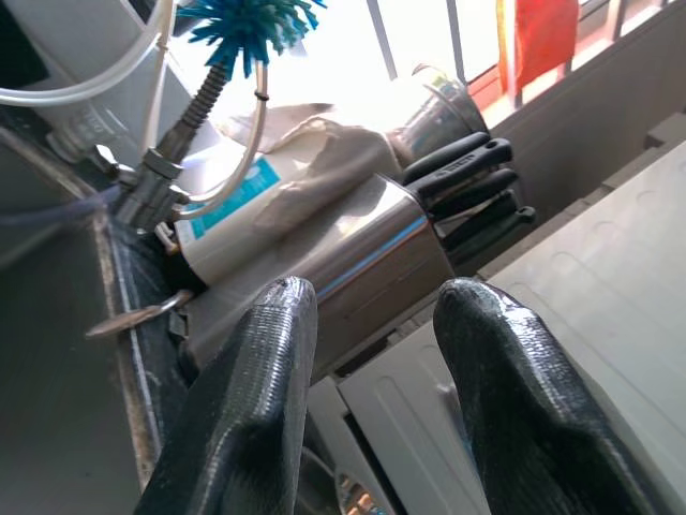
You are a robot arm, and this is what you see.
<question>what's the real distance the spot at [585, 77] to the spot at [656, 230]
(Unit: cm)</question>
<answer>31.9</answer>
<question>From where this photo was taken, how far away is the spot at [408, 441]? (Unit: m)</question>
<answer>0.589</answer>
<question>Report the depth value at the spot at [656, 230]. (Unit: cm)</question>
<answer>64.1</answer>
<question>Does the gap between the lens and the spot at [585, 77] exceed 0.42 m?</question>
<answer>yes</answer>
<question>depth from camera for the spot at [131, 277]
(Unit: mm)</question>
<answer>363</answer>
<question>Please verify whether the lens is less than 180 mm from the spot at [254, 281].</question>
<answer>no</answer>
